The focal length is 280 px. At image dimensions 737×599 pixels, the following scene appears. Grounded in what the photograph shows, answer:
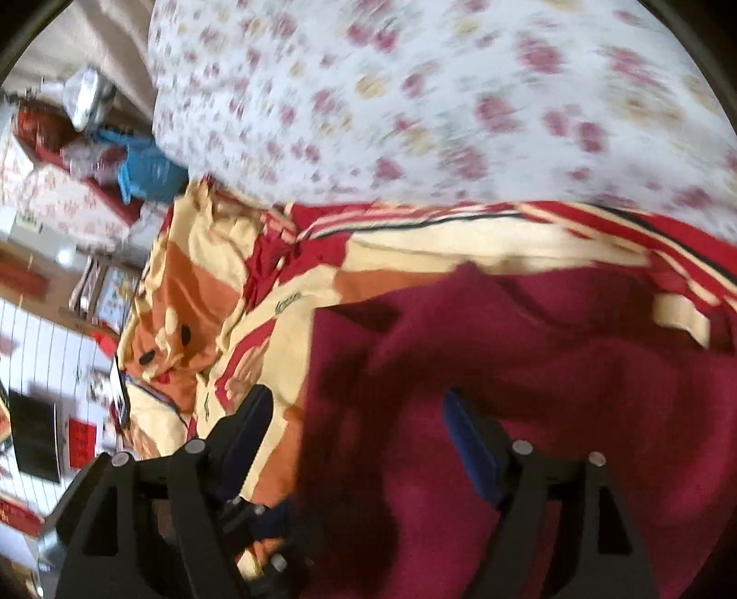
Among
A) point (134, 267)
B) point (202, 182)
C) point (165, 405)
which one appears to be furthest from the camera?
point (134, 267)

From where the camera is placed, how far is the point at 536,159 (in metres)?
0.142

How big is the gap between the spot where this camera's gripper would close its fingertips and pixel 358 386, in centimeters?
0.7

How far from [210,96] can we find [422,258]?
1.455 feet

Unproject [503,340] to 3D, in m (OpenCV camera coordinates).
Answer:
(0.072, 0.012, 0.124)

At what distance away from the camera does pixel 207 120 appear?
34.4 centimetres

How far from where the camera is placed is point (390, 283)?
0.233 meters

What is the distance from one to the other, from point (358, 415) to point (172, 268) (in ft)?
1.342

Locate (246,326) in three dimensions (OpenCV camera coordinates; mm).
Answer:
(-146, 16, 354)

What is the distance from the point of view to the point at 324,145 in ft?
0.826

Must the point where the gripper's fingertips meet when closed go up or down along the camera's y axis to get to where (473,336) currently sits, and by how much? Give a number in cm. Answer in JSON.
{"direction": "up", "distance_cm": 2.6}

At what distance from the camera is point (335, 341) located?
0.148m

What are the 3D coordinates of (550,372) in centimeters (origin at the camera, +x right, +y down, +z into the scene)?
(9.2, 2.7, 10.8)

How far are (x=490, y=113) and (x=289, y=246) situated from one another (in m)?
0.287

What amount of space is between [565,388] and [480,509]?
0.066 metres

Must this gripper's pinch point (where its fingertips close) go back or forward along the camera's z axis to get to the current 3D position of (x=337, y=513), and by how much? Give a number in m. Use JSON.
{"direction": "back", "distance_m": 0.022}

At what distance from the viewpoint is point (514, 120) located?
13.1 cm

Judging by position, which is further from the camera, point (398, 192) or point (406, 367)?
point (398, 192)

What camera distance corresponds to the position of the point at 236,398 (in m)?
0.299

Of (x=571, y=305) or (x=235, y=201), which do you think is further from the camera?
(x=235, y=201)

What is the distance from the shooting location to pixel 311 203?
33.6 centimetres

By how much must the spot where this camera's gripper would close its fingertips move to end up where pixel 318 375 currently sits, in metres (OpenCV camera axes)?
(-0.020, -0.006, 0.009)

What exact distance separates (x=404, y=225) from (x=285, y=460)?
9.20 inches

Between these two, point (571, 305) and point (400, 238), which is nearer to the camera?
point (571, 305)

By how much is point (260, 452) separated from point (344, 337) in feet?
0.547

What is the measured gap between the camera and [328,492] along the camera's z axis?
113 mm

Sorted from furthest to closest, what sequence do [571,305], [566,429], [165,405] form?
[165,405], [571,305], [566,429]
